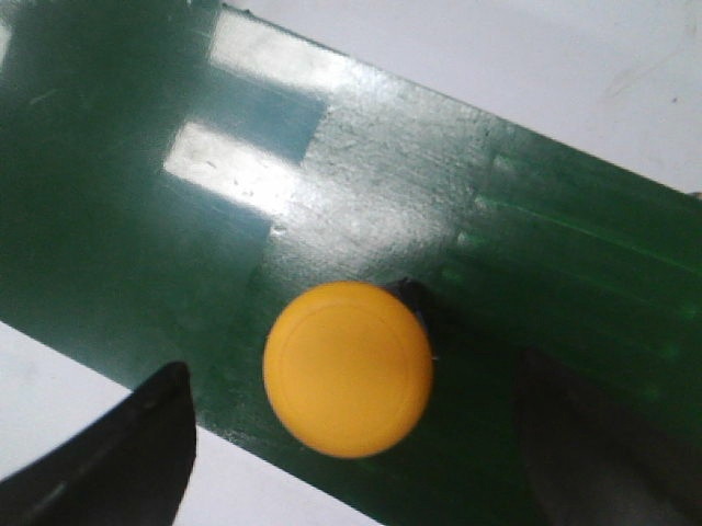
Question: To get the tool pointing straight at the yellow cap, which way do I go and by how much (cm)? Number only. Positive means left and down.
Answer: 0.3, -1.3

